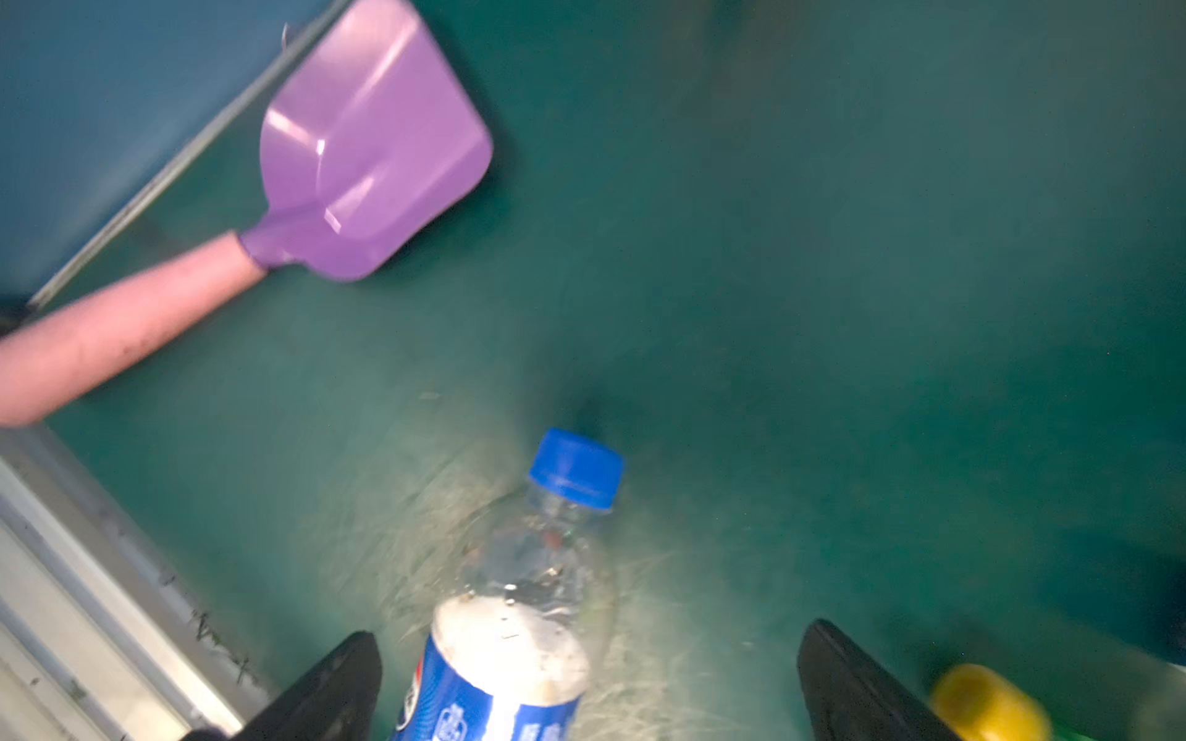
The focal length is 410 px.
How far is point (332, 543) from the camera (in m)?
0.179
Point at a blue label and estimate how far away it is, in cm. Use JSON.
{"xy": [451, 711], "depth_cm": 12.2}
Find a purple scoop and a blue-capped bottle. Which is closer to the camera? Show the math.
Purple scoop: pixel (377, 147), depth ~ 15.4 cm
Blue-capped bottle: pixel (525, 611), depth ~ 12.6 cm
Depths: 12.6 < 15.4
Answer: blue-capped bottle
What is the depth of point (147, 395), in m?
0.178
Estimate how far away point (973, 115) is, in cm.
17.0
